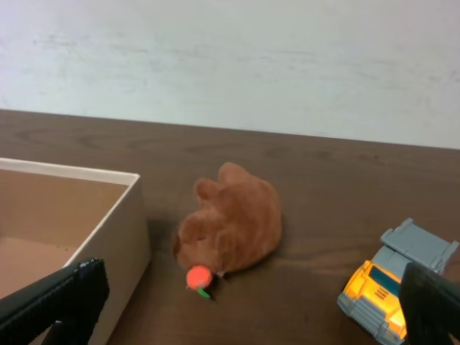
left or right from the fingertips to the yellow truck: right
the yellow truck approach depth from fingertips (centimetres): 11
